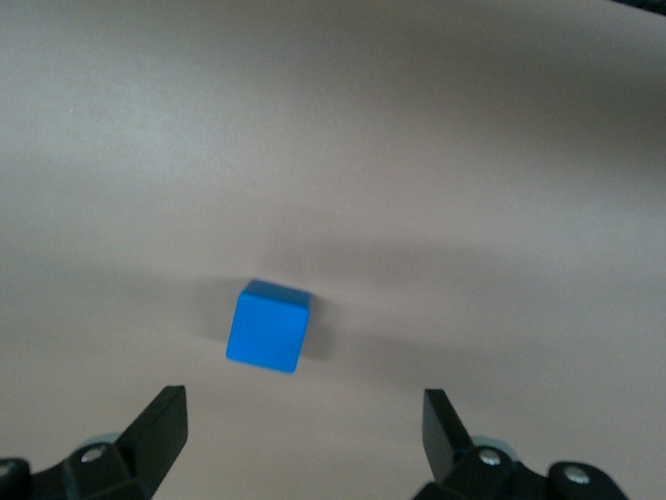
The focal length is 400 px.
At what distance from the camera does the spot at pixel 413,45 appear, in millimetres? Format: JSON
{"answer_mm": 302}

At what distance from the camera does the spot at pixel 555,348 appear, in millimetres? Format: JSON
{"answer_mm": 345}

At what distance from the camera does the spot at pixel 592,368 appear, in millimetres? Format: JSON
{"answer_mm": 350}

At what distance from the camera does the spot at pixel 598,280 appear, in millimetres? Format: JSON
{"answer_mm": 337}

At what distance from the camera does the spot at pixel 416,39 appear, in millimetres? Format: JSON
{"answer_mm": 302}

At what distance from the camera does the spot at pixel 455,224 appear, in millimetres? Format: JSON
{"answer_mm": 325}

